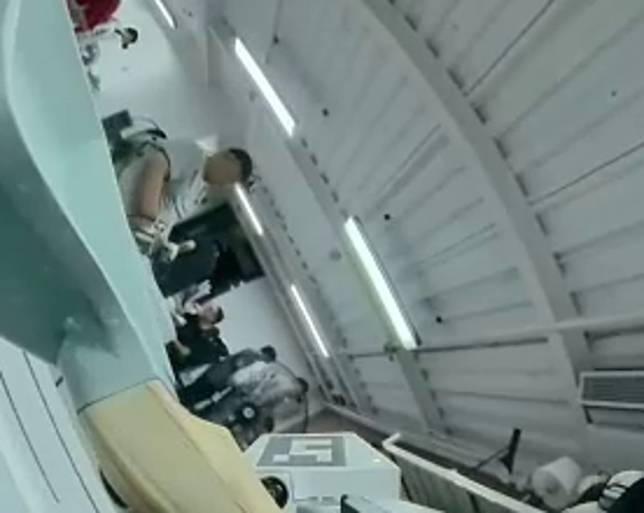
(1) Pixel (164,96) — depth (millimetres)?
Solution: 4260 millimetres, roughly.
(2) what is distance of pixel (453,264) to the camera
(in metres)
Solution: It's about 2.739 metres away.
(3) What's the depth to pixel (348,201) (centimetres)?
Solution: Depth: 379.4 centimetres.
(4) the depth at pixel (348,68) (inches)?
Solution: Estimated at 112.1 inches.
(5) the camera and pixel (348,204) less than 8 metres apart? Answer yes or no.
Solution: yes
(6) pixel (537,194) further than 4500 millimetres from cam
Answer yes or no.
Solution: no
